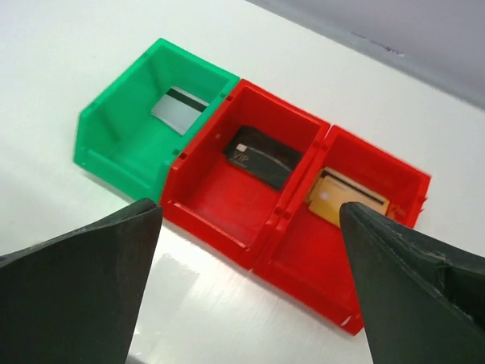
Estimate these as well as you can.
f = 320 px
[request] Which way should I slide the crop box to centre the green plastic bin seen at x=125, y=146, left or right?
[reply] Left.
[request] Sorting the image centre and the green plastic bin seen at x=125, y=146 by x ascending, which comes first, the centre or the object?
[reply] The object.
